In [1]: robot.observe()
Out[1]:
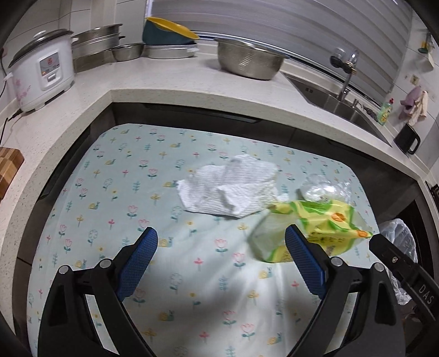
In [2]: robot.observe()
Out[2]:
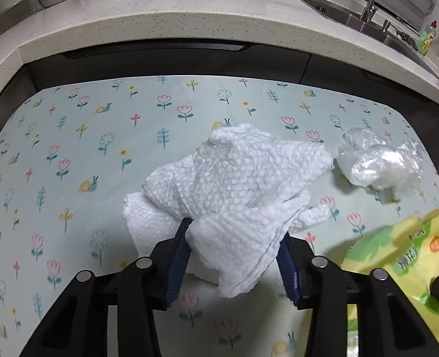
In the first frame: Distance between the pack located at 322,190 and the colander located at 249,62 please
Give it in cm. 43.6
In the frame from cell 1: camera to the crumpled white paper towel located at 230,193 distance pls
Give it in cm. 22.2
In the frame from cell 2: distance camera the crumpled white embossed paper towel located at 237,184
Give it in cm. 10.3
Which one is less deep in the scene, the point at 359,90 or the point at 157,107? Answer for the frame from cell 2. point at 157,107
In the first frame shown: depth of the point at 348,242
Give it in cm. 19.5
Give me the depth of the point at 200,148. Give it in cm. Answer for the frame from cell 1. 33.6
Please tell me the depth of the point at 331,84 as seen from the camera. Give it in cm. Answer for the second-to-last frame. 75.4
